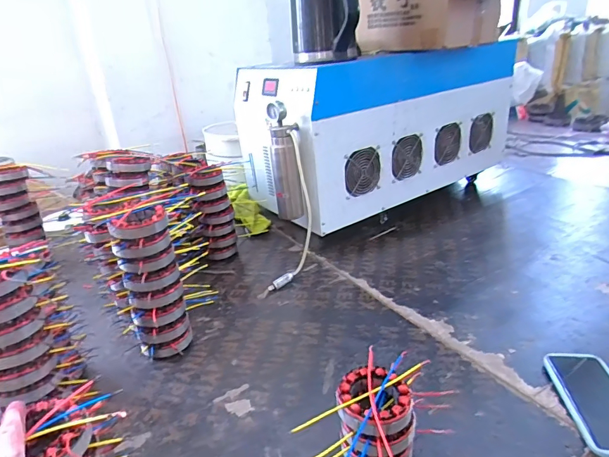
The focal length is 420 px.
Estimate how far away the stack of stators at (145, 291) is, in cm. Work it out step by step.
Edge pixels: (134, 208), (168, 357)
Physical size ≈ 25.3 cm
Size in the image = √((168 − 134)² + (357 − 208)²) = 153 px
Depth = focal length × physical size ÷ size in the image = 420 × 25.3 ÷ 153 = 69.5 cm
